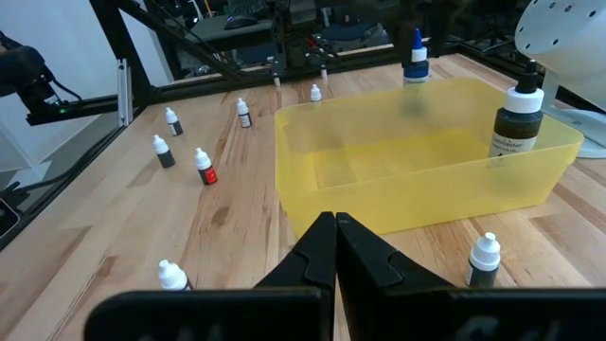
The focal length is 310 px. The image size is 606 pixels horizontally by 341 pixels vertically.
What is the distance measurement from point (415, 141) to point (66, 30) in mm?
1813

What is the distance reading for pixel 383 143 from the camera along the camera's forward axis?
41.2 cm

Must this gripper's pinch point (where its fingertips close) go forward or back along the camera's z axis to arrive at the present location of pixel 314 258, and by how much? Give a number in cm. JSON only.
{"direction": "back", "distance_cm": 3.9}

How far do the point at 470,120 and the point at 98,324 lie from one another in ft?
1.399

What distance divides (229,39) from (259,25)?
0.390ft

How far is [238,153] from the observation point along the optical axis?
1.511ft

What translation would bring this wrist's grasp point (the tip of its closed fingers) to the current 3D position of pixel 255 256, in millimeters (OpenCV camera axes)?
(-57, 60, 176)

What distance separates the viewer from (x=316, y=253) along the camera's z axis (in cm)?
7.3

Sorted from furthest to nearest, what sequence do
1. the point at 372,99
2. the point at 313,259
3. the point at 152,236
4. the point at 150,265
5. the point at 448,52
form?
the point at 448,52, the point at 372,99, the point at 152,236, the point at 150,265, the point at 313,259

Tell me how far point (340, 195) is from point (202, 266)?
0.147 metres

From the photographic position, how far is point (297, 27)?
0.630 metres

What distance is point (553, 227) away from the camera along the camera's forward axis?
255 millimetres

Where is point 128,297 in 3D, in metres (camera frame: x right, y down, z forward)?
(-0.020, 0.014, 0.035)

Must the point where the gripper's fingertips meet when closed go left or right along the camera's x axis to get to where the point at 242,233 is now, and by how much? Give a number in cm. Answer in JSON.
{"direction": "left", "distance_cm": 7.4}

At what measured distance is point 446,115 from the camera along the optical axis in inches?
15.75

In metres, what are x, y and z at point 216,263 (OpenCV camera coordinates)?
(-0.082, 0.085, 0.285)

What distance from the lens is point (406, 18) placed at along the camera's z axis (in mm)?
375

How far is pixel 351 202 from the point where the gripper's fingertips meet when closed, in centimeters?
14.6

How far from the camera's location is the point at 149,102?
728mm

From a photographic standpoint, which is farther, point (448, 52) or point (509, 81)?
point (448, 52)

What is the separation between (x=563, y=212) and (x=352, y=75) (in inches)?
19.72

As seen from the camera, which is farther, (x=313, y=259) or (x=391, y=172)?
(x=391, y=172)

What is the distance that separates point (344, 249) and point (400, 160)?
31.1 centimetres

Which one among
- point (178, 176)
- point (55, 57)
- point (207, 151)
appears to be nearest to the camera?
point (178, 176)

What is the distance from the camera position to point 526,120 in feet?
0.839

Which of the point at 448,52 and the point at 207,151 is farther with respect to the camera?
the point at 448,52

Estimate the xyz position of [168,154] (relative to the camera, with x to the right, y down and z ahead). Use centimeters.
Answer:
(-19.9, -2.4, 44.8)
